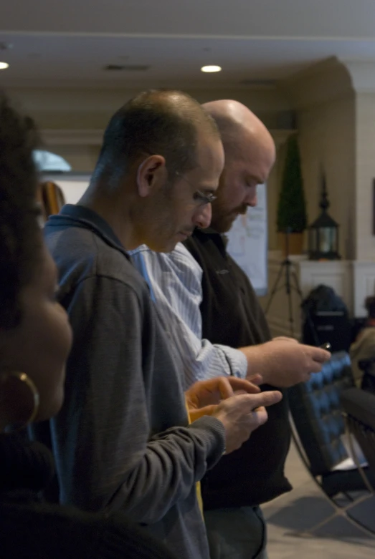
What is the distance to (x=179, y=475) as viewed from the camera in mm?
1061

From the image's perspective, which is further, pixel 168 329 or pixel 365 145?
pixel 365 145

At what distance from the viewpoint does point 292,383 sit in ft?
5.71

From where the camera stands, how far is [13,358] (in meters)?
0.68

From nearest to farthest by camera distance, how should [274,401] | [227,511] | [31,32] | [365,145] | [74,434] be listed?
1. [74,434]
2. [274,401]
3. [227,511]
4. [31,32]
5. [365,145]

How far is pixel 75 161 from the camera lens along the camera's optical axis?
9008mm

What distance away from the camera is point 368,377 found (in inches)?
184

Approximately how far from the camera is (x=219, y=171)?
135 centimetres

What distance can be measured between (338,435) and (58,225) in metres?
2.49

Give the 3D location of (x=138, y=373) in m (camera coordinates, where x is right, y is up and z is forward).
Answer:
(-0.07, -0.12, 1.01)

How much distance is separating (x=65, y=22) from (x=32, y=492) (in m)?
5.68

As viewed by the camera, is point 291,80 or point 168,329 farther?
point 291,80

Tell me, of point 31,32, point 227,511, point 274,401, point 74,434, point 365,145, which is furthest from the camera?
point 365,145

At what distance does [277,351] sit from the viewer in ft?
5.50

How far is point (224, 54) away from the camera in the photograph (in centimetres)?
698

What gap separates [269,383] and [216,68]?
251 inches

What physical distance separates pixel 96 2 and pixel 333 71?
3.07 m

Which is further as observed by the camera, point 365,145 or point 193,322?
point 365,145

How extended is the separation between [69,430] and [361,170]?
7.05m

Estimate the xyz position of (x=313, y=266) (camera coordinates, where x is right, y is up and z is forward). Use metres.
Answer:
(1.27, 0.13, 7.62)

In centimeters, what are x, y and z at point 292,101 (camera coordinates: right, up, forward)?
(125, 212, 902)

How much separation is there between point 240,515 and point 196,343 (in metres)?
0.43

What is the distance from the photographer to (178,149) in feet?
4.06
